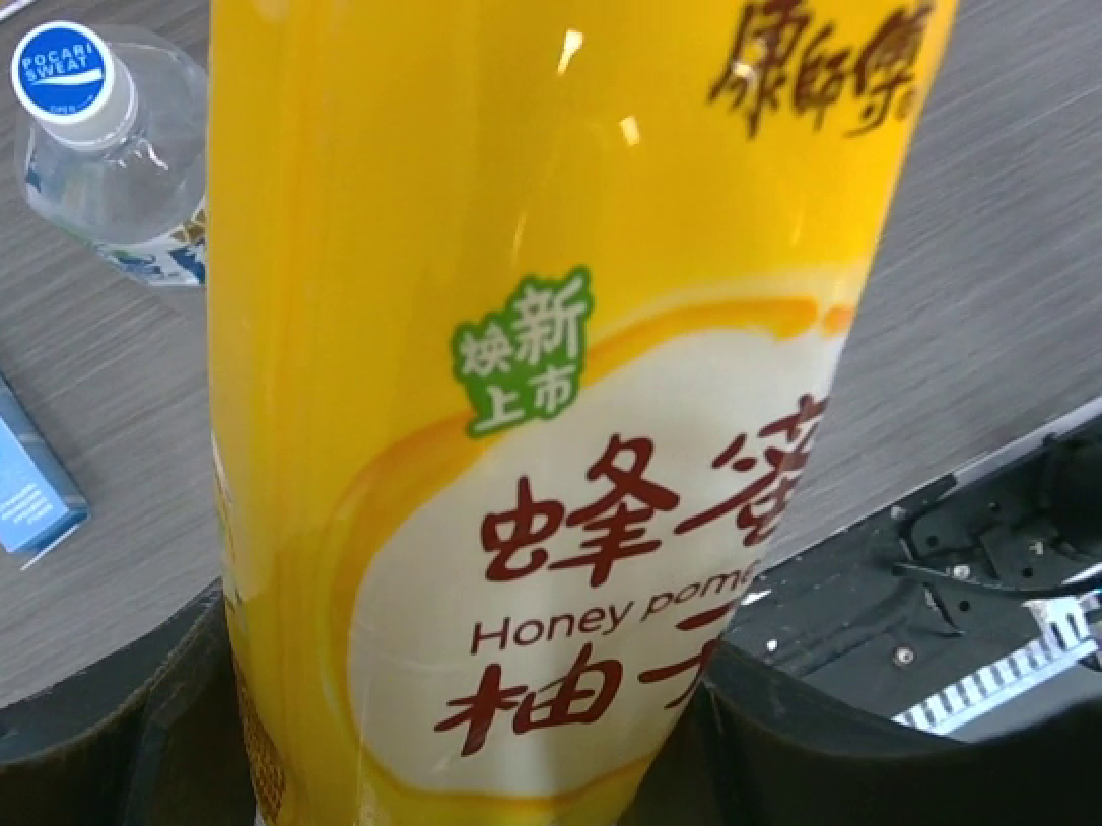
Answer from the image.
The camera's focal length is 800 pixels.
At what distance from the camera does the blue label at pixel [61, 65] appear (inches)? Answer in a sentence.
From where the picture was taken, the blue label at pixel [61, 65] is about 8.8 inches away.
How much is the width of the blue label at pixel [61, 65] (inches)? Answer in a sentence.
To grasp the blue label at pixel [61, 65], the gripper must open about 1.0 inches.
Need depth of the bottle at pixel [112, 96] from the camera. Use inches. Answer in a sentence.
From where the picture was taken, the bottle at pixel [112, 96] is about 9.0 inches away.
